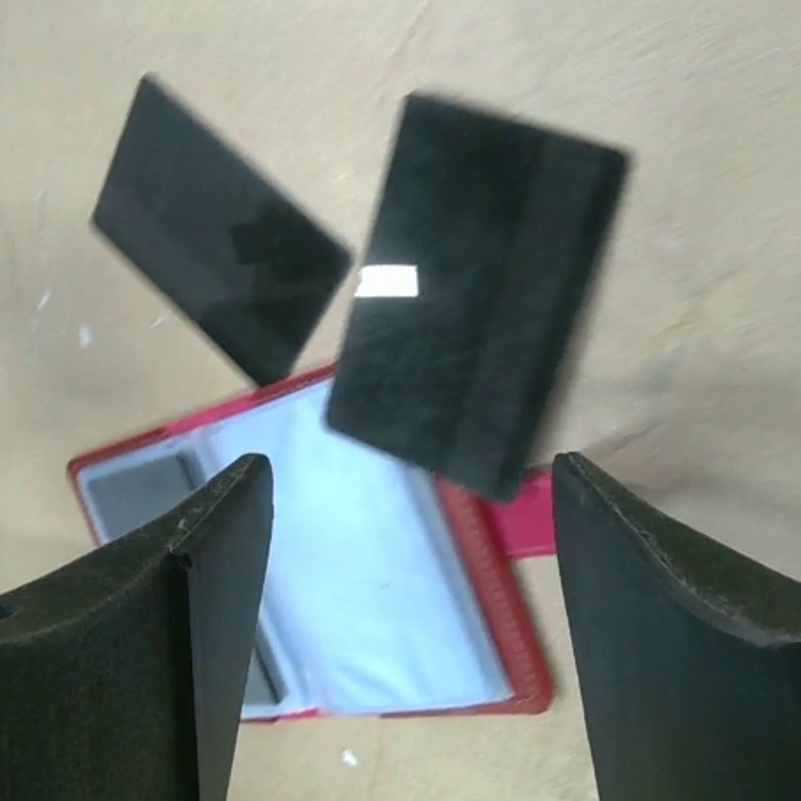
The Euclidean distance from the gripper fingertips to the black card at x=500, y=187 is 3 inches.
